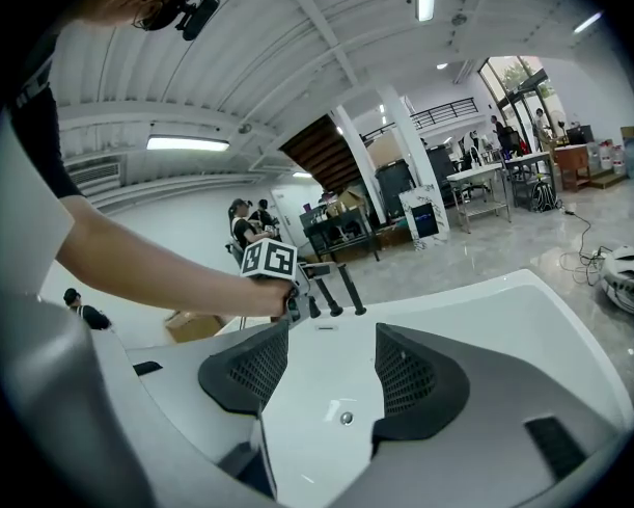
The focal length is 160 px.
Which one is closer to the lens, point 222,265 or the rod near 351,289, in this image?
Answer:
the rod near 351,289
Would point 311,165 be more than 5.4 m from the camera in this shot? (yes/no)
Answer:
no
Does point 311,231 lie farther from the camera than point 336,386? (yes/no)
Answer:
yes
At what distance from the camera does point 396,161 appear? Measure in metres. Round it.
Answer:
roughly 2.1 m
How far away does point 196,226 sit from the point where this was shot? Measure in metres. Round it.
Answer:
roughly 2.6 m
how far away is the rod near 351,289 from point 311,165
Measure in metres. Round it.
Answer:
roughly 3.8 m
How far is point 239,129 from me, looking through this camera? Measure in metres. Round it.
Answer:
roughly 1.7 m
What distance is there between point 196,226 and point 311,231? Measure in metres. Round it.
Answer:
roughly 2.2 m
